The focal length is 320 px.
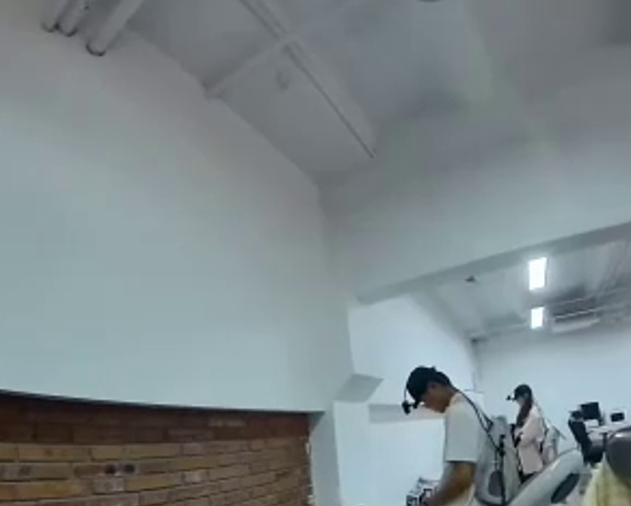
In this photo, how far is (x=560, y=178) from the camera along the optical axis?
1553mm

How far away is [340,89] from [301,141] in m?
0.401

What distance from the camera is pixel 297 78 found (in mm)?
1848

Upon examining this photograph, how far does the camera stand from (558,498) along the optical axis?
0.842m

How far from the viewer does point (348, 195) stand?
2369 mm

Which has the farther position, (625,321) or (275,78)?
(625,321)

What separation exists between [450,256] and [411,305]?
1.800 m

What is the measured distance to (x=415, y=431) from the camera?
2.803 m

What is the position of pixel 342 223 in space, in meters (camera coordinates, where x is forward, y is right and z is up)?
(2.306, 0.181, 0.202)

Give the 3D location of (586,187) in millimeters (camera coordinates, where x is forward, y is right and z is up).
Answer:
(1451, 1405, 458)

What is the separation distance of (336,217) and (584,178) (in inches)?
61.75

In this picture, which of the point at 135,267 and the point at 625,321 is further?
the point at 625,321

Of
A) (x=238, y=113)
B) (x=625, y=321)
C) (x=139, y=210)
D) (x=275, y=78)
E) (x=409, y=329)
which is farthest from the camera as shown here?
(x=625, y=321)

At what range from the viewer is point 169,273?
1.294 m

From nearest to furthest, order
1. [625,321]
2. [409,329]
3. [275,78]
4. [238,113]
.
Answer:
[275,78], [238,113], [409,329], [625,321]

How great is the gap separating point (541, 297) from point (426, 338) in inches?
95.33

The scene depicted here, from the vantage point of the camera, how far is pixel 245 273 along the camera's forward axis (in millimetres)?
1635

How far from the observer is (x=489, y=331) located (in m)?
4.920

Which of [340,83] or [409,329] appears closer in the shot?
[340,83]

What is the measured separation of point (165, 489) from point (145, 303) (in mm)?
700

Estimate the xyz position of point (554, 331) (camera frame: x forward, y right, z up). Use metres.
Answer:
(4.506, 4.020, -1.119)

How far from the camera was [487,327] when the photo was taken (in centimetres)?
497.2

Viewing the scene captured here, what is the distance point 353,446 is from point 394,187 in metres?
1.681
